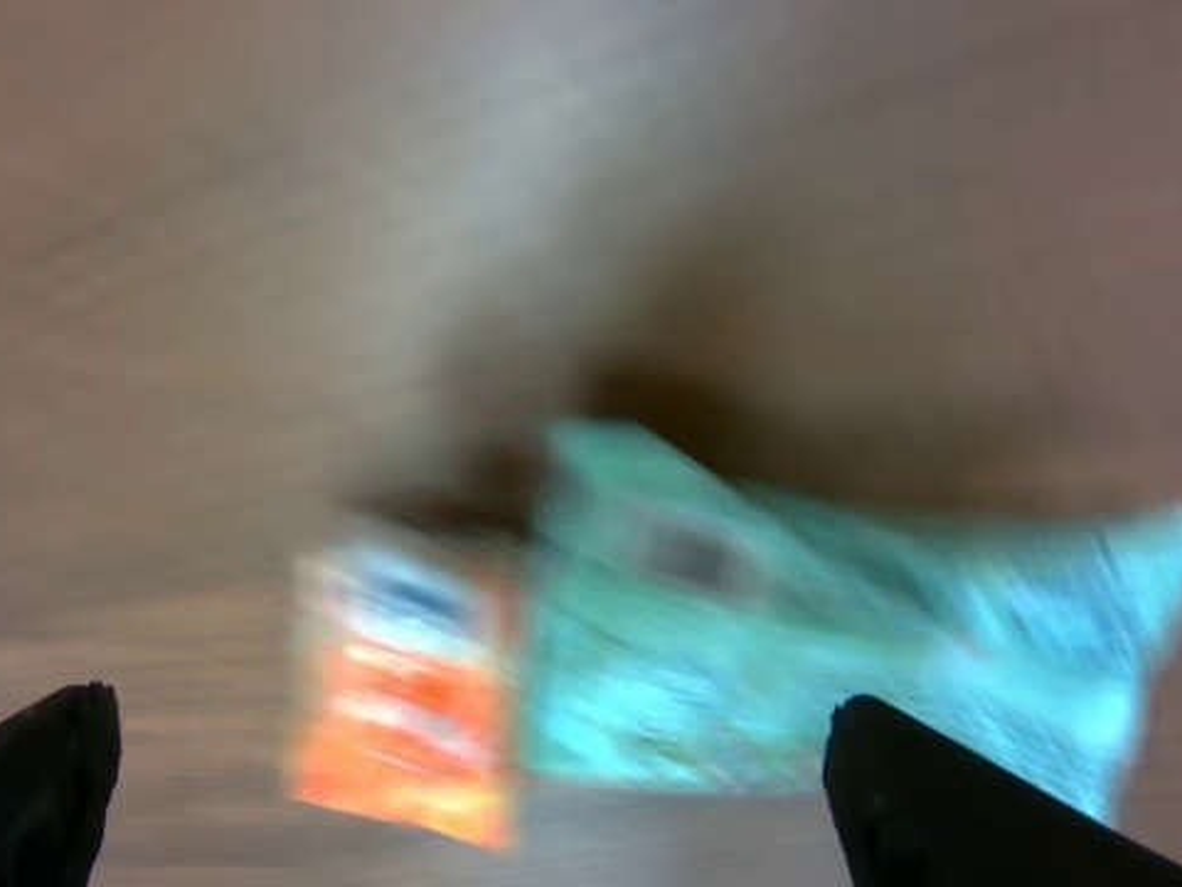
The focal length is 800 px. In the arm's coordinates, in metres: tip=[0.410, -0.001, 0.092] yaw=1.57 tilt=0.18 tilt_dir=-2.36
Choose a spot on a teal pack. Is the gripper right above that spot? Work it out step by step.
Teal pack: pixel (968, 602)
Spot straight below the gripper: (529, 459)
Gap right in the picture ≈ 0.093 m
Gap up in the picture ≈ -0.019 m
Picture right, in the arm's axes = (cos(yaw), sin(yaw)) = (cos(1.57), sin(1.57)) = (0.001, 1.000)
Picture up, in the arm's axes = (-sin(yaw), cos(yaw)) = (-1.000, 0.001)
Move = gap right × picture right + gap up × picture up = 0.093 × (0.001, 1.000) + (-0.019) × (-1.000, 0.001) = (0.019, 0.093) m
Goal = tip + move = (0.410, -0.001) + (0.019, 0.093) = (0.429, 0.092) m
Length of the move = √(0.019² + 0.093²) = 0.095 m
Lined up (within 0.02 m)? 0.095 ≥ 0.02, so no
